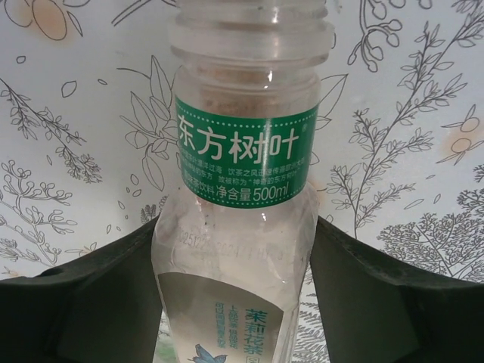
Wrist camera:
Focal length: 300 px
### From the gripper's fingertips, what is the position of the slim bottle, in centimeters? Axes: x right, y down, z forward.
[-0.1, -0.2, -5.6]

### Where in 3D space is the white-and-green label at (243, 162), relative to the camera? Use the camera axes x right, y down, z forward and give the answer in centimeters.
[0.0, -0.5, 8.4]

